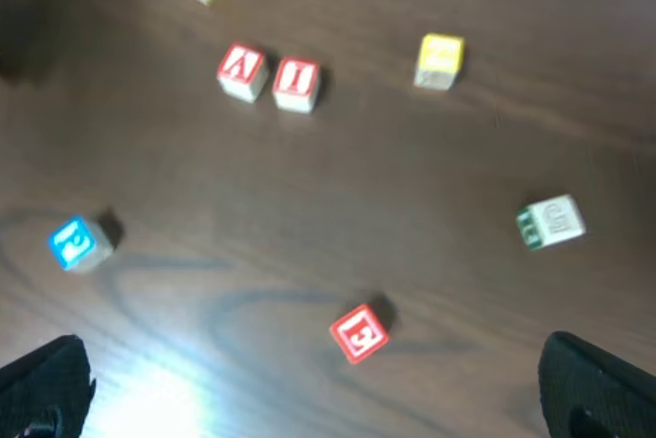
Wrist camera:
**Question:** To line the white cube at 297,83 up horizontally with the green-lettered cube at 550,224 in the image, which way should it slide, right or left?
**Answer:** right

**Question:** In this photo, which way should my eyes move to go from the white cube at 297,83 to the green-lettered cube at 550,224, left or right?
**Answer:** right

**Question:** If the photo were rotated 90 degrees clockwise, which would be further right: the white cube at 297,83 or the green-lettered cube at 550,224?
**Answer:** the white cube

